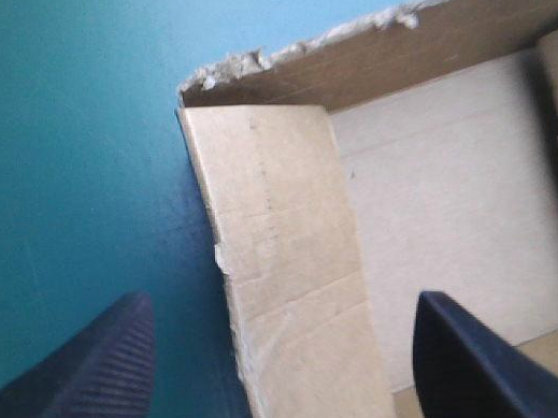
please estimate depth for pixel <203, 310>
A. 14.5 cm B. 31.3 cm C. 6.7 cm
B. 31.3 cm
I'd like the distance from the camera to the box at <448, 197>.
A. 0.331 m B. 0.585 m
A. 0.331 m
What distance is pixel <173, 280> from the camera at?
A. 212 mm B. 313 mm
B. 313 mm
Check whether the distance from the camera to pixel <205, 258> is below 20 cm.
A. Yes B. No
B. No
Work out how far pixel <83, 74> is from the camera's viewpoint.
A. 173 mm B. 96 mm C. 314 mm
C. 314 mm
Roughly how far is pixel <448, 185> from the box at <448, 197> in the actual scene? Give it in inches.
0.3 in
